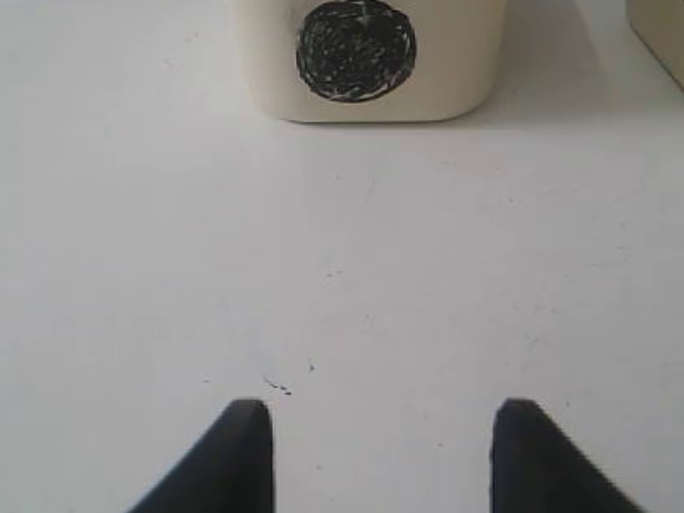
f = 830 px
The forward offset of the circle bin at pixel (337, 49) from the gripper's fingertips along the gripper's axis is 36.7 centimeters.
